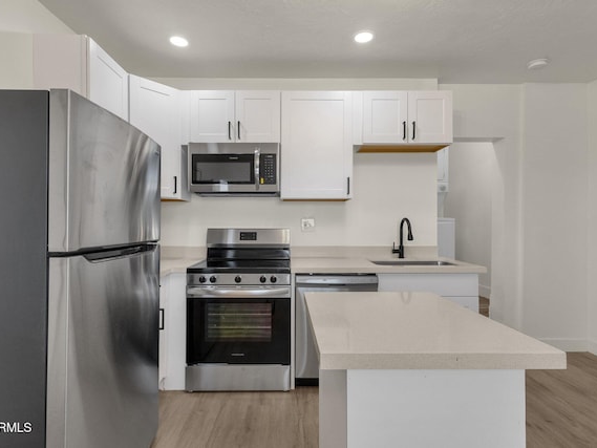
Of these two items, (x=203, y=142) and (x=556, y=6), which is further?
(x=203, y=142)

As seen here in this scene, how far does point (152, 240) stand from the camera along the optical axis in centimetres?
170

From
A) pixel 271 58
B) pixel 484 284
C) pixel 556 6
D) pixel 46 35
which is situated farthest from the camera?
pixel 484 284

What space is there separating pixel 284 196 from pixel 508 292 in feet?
7.78

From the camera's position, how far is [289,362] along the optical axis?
8.09ft

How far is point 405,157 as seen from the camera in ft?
10.4

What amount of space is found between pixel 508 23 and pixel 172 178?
2540 mm

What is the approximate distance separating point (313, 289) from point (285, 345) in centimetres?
43

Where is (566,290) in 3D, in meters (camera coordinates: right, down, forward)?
(2.52, 0.62, 3.37)

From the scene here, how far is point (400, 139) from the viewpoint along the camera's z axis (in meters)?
2.79

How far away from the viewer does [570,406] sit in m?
2.32

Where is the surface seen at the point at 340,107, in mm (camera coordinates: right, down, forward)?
(329, -917, 2786)

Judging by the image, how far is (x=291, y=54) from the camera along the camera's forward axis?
268cm

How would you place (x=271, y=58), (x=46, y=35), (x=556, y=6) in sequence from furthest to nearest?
1. (x=271, y=58)
2. (x=556, y=6)
3. (x=46, y=35)

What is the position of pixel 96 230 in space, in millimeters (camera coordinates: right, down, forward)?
(-675, 21, 1163)

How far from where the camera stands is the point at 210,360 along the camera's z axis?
2437mm

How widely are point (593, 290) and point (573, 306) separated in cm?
23

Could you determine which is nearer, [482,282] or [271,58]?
[271,58]

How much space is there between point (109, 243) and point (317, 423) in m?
1.60

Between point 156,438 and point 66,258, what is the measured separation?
1.40 metres

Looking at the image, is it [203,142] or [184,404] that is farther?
[203,142]

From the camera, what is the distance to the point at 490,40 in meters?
2.52

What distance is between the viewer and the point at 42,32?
6.83 ft
